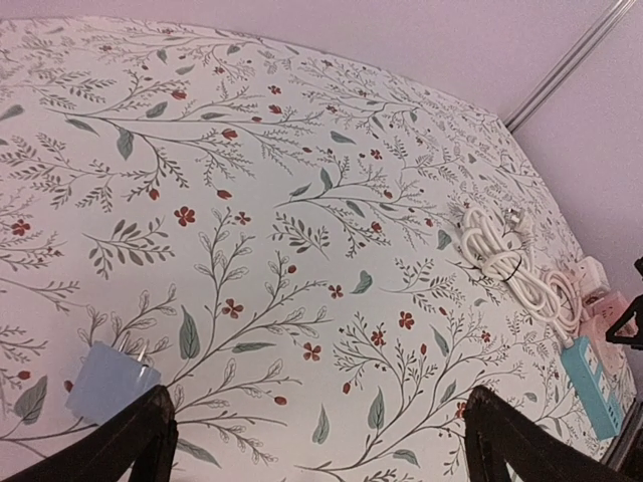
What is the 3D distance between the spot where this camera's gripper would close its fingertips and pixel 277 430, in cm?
12.2

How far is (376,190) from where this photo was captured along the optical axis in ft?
1.16

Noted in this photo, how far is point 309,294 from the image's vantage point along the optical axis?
0.25m

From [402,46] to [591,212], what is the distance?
0.53 meters

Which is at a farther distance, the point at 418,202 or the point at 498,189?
the point at 498,189

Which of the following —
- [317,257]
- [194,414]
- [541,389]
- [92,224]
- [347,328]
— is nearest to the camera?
[194,414]

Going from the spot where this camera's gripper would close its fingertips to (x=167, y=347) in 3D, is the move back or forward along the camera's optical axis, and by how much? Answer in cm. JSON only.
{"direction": "forward", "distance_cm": 9.7}

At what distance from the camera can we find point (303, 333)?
0.768 ft

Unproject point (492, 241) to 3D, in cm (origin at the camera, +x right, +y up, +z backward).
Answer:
(19.7, -0.7, -35.3)

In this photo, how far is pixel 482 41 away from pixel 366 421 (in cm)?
65.1

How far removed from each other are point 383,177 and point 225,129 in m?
0.18

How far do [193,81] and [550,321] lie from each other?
521mm

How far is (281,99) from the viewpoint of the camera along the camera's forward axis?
0.37 meters

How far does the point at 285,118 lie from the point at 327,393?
0.901ft

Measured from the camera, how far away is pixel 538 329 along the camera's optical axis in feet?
1.16

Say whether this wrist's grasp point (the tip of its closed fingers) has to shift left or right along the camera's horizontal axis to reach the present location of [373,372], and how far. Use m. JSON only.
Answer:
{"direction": "right", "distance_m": 0.041}

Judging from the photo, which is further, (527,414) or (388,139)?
(388,139)

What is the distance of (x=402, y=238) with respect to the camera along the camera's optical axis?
33.1 centimetres

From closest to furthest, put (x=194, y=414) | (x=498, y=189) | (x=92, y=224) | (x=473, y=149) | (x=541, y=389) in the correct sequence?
(x=194, y=414) < (x=92, y=224) < (x=541, y=389) < (x=498, y=189) < (x=473, y=149)

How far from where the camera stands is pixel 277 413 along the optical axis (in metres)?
0.20

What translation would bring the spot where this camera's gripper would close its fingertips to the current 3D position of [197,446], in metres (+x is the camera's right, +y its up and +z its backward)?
(-0.071, -0.070, -0.072)

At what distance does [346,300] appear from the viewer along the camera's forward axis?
0.26 meters

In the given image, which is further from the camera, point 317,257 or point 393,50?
point 393,50

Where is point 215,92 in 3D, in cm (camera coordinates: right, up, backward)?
(-11.0, 15.2, -33.3)

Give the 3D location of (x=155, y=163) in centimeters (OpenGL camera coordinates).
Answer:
(-13.4, 6.0, -25.6)

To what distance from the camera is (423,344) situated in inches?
10.71

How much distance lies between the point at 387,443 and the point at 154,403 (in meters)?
0.19
